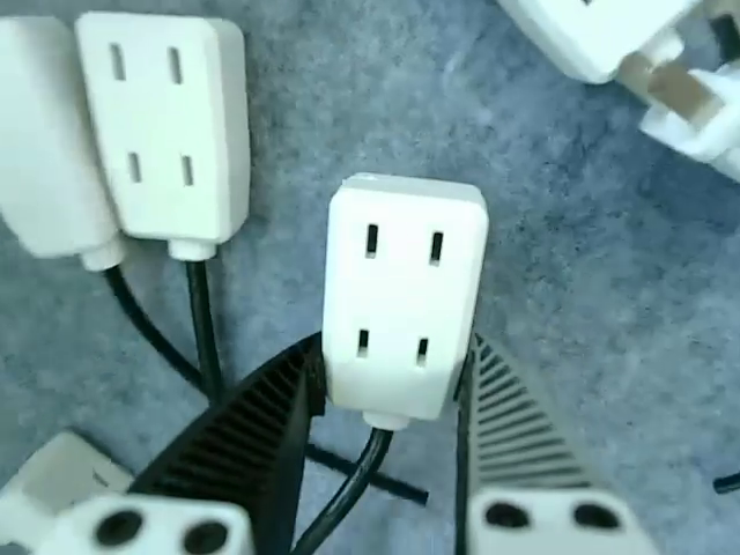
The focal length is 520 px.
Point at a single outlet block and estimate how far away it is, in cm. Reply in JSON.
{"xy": [404, 295], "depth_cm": 10.9}
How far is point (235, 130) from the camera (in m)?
0.120
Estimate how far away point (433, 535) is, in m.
0.185
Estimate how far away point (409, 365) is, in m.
0.116
